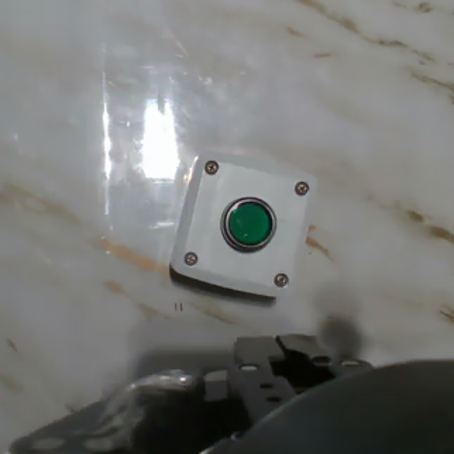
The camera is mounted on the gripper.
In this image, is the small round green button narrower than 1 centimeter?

no

